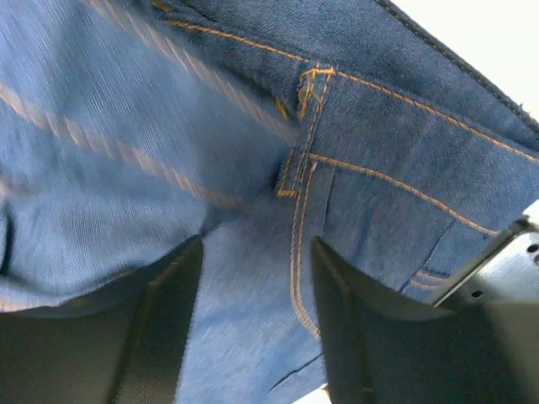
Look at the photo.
Sighting down the gripper, is the denim within 40mm of that line?
Answer:
no
remaining fingertip advance to the denim (millimetres)?
Answer:
roughly 29mm
